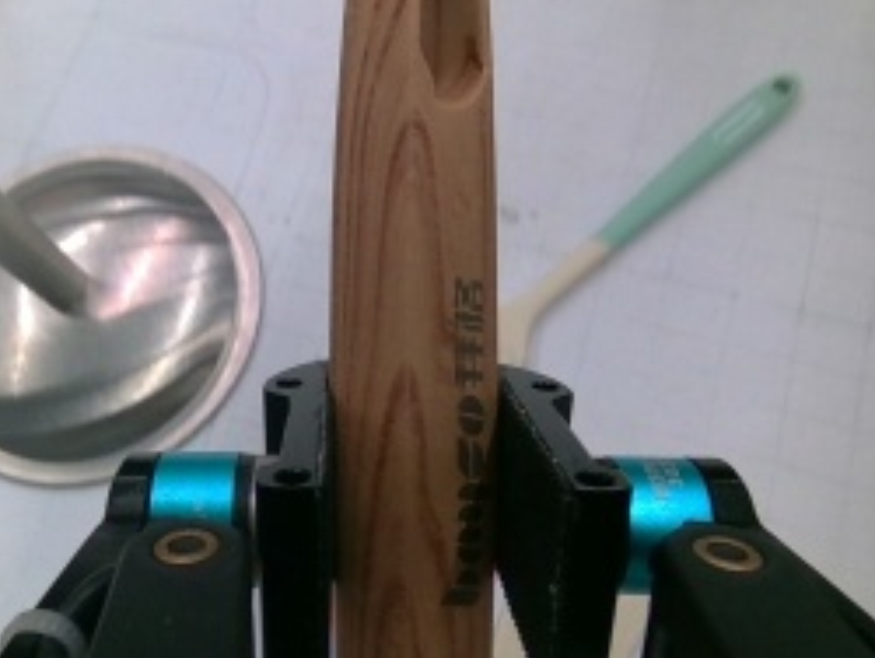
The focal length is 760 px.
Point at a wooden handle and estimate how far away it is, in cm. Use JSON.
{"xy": [414, 155], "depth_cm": 8.2}
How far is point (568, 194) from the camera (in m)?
0.30
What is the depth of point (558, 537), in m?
0.07
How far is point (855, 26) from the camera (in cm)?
30.7
